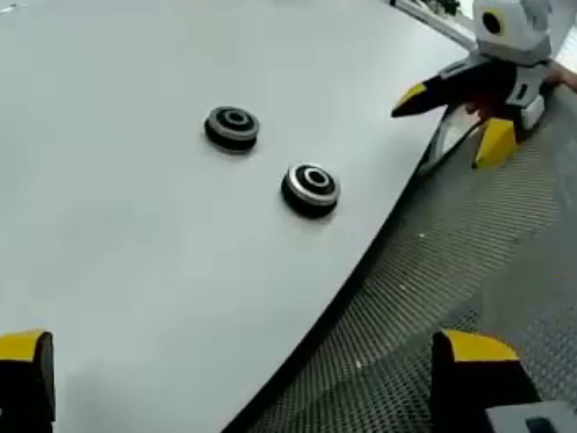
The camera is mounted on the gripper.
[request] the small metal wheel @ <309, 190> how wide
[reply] 4.1 cm, roughly.
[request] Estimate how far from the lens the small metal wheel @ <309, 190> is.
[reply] It's 24.3 cm away.
